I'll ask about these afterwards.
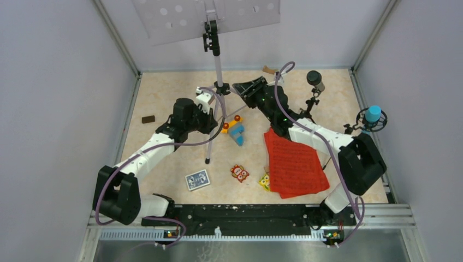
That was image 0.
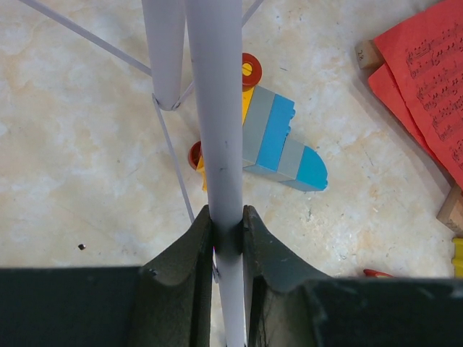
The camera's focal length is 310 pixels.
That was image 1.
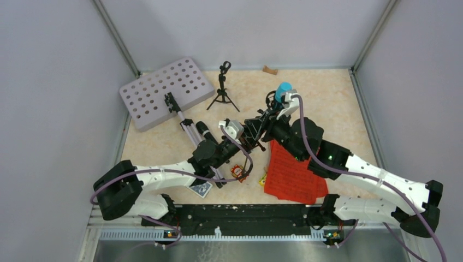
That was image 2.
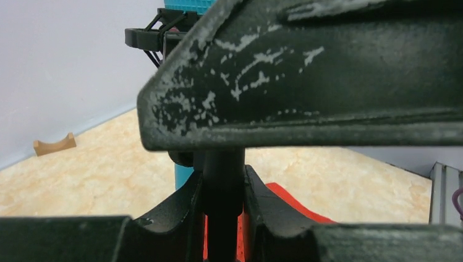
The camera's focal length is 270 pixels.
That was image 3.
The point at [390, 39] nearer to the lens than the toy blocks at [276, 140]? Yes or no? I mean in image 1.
No
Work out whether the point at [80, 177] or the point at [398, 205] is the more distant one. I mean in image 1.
point at [398, 205]
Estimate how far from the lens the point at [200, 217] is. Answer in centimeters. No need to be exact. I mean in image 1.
13
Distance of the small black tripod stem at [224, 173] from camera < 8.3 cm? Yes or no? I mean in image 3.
No
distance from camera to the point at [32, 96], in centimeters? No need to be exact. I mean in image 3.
54
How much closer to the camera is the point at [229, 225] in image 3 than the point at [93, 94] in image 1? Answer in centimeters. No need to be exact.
16
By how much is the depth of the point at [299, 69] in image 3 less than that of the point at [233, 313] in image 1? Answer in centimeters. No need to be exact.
10
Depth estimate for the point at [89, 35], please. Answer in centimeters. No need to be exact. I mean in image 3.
60
